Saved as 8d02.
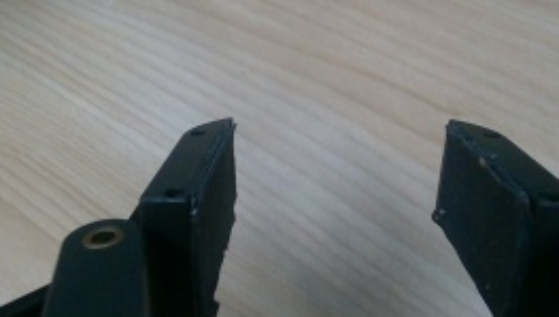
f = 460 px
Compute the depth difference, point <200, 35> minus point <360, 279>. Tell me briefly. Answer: I'd say 52 millimetres.
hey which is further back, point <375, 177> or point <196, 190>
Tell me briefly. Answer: Point <375, 177> is further.
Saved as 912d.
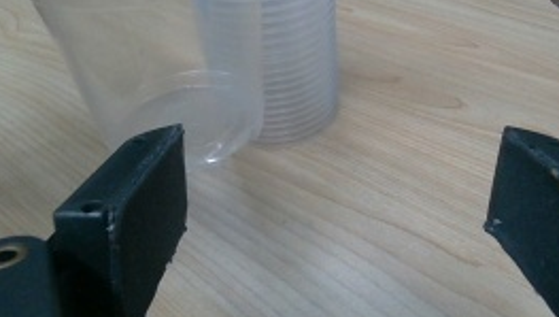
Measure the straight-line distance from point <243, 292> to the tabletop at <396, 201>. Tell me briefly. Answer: Looks like 82 millimetres.
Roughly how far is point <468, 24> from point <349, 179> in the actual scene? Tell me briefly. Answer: 172 millimetres
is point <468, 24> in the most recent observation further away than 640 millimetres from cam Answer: No.
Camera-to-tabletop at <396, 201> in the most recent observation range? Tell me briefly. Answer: Approximately 218 millimetres.
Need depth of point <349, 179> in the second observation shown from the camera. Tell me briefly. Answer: Maybe 230 millimetres.
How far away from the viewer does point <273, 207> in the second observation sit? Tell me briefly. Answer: Estimated at 222 millimetres.
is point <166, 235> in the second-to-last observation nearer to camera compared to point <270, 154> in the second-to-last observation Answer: Yes.
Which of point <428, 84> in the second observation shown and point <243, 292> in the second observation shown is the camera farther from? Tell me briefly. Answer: Point <428, 84> in the second observation shown is more distant.
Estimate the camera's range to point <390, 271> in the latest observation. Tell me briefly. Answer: Approximately 193 millimetres.
